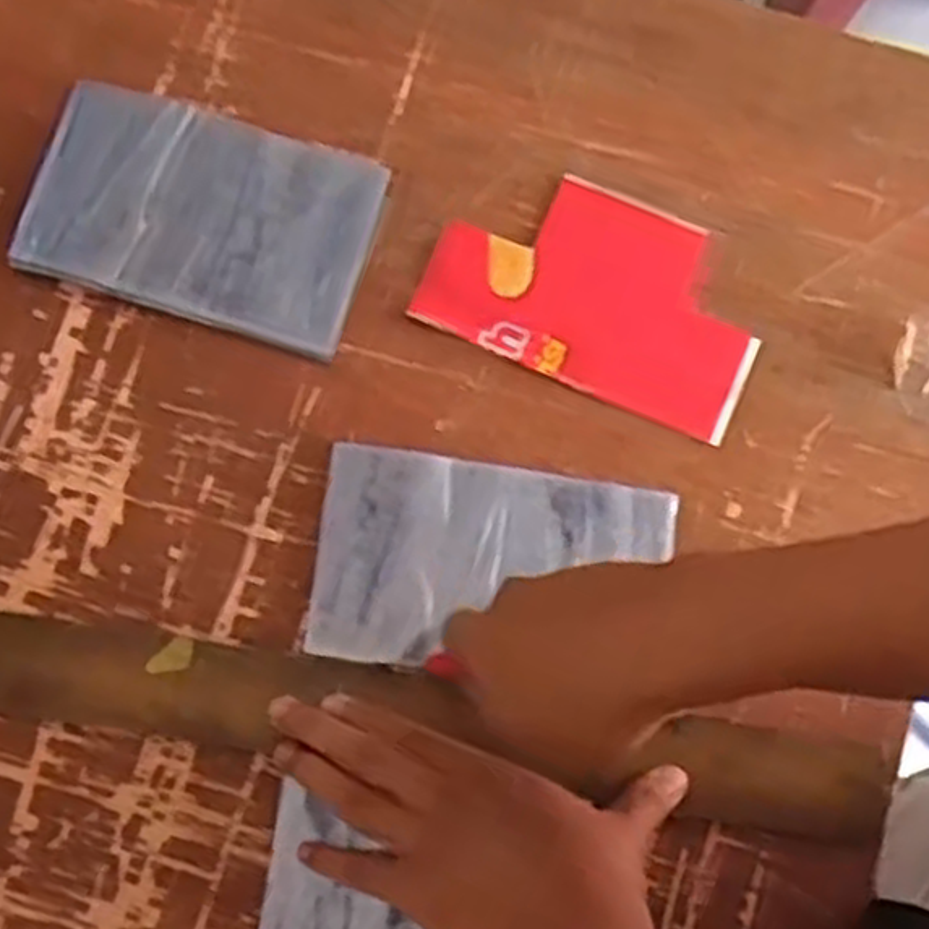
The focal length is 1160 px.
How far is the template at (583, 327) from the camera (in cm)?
59.3
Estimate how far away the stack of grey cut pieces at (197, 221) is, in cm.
58.8
